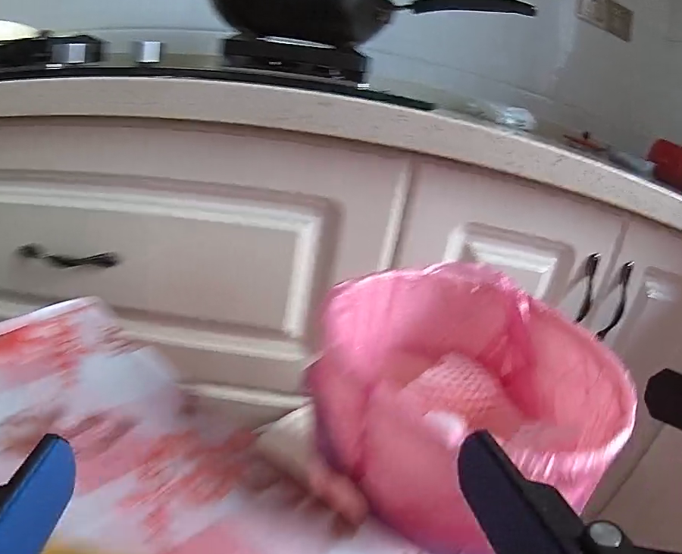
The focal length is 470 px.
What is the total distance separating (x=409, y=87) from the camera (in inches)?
37.64

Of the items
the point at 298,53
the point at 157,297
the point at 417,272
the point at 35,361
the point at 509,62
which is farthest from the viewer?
the point at 509,62

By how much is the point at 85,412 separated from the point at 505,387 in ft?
1.154

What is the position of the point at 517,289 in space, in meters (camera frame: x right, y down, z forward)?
(0.159, 0.009, 0.397)

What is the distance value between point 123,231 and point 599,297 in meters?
0.593

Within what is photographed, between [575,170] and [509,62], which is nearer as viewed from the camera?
[575,170]

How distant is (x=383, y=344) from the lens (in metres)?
0.412

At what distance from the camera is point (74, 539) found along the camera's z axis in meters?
0.178

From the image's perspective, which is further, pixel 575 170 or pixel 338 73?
pixel 338 73

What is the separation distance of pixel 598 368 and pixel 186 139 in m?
0.425

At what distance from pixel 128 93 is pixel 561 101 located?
98.7cm

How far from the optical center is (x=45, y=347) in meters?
0.308

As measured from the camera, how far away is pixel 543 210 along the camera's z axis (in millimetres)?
493

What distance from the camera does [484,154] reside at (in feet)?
1.434

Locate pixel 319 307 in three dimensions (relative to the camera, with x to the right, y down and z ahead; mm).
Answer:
(-24, 34, 530)

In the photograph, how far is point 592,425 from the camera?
310mm

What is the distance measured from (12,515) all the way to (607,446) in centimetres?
27.3

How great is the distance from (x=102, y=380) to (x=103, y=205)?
242 millimetres

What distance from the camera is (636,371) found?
2.022 ft

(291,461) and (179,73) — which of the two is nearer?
(291,461)

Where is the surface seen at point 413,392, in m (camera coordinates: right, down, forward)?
(0.063, 0.095, 0.383)

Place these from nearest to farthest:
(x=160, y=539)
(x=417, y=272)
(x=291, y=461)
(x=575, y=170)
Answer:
(x=160, y=539) → (x=291, y=461) → (x=417, y=272) → (x=575, y=170)

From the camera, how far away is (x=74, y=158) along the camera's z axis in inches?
16.78
